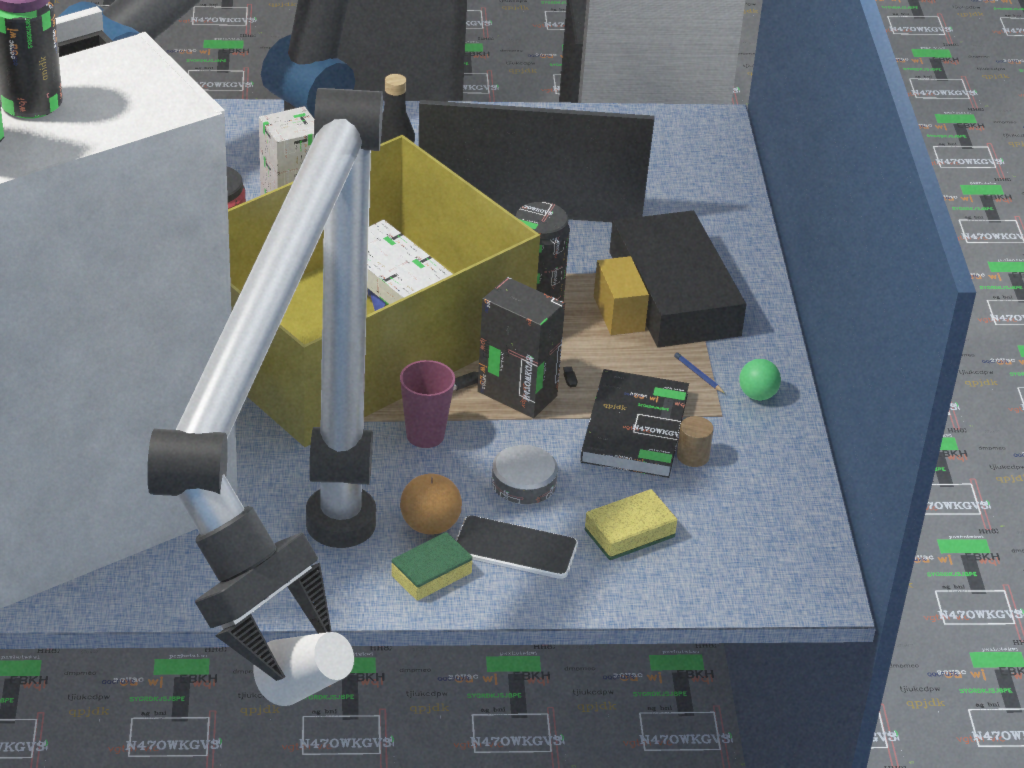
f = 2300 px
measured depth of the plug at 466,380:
10ft
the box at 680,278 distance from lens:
11ft
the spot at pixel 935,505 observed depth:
14ft
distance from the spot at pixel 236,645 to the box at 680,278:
4ft
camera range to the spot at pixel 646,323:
11ft
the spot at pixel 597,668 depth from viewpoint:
13ft
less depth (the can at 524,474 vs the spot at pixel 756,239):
the can at 524,474
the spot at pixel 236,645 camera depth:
8ft
